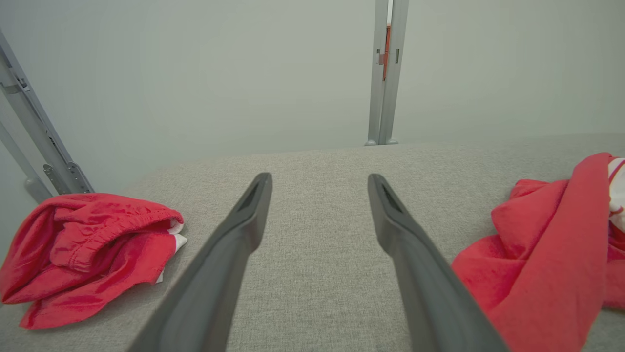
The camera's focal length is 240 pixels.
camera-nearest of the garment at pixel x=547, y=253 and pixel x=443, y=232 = garment at pixel x=547, y=253
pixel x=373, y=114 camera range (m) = 0.706
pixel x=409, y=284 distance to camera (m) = 0.066
